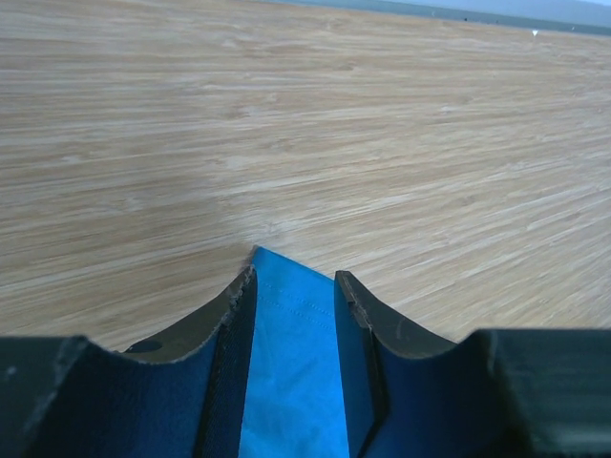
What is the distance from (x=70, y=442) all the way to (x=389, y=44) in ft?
0.775

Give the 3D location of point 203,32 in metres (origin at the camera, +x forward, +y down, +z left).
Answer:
(0.165, -0.088, 0.046)

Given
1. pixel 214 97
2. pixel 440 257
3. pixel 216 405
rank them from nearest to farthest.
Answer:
pixel 216 405 < pixel 214 97 < pixel 440 257

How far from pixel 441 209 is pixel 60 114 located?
0.698 ft

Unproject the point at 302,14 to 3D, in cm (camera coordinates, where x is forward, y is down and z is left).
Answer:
(18.9, -11.0, 0.2)

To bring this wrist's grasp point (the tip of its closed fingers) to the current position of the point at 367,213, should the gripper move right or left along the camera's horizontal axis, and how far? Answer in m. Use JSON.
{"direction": "right", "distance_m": 0.038}

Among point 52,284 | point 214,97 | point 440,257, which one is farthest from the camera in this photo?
point 440,257

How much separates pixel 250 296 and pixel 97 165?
0.267ft

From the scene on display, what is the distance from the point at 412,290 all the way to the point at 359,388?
0.155 m

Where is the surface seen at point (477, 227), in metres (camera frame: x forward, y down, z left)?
(0.266, -0.003, -0.122)

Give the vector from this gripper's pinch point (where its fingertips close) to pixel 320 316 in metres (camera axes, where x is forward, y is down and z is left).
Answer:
(0.049, 0.027, -0.011)

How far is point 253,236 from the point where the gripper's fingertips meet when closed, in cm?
4.2

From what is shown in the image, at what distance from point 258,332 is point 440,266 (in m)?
0.133

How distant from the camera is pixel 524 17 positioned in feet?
0.961

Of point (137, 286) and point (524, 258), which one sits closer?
point (137, 286)

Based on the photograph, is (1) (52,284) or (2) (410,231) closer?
(1) (52,284)

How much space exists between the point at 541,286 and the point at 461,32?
0.212 m

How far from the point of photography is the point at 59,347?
0.033 m

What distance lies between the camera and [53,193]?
0.140 m

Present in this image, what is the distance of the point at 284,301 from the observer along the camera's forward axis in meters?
0.188

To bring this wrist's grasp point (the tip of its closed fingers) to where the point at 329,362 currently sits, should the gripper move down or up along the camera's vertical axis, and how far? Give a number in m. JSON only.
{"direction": "down", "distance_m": 0.053}

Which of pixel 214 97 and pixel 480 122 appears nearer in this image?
pixel 214 97

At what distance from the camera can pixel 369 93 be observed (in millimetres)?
213

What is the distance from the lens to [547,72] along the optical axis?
30.4cm

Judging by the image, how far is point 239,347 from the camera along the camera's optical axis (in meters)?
0.104

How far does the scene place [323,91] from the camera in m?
0.197

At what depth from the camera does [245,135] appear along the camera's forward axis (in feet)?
0.580
